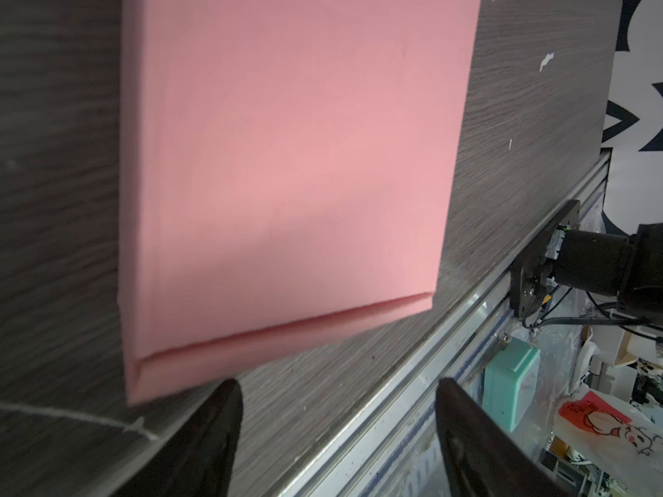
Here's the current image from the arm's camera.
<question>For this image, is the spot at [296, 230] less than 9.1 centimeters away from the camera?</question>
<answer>Yes</answer>
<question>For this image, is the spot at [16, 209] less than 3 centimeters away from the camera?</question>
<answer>No</answer>
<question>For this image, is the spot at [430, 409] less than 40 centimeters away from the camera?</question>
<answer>Yes</answer>
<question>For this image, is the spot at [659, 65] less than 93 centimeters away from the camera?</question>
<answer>Yes</answer>
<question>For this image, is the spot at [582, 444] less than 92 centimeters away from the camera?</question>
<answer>Yes</answer>
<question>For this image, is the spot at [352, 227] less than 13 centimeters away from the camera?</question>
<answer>Yes</answer>
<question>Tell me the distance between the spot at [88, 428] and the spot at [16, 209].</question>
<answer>6.1 centimeters</answer>
